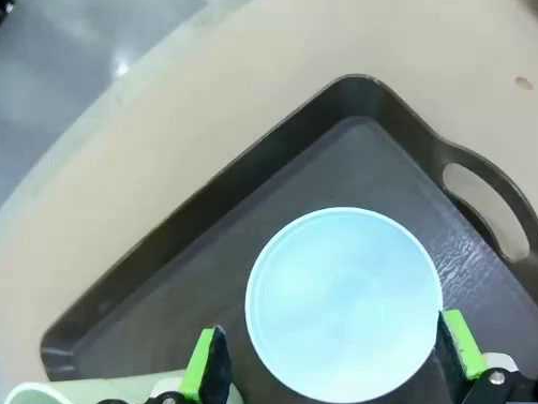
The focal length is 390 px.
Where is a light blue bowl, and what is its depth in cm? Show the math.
Pixel: (341, 302)
Opposite edges: (245, 305), (442, 305)
Apparent size = 442 - 245 = 197 px
True size ≈ 11.2 cm
Distance = focal length × true size / apparent size = 390 × 11.2 / 197 = 22.2 cm
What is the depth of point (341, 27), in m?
0.325
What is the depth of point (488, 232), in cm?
25.1
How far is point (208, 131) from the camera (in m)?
0.328
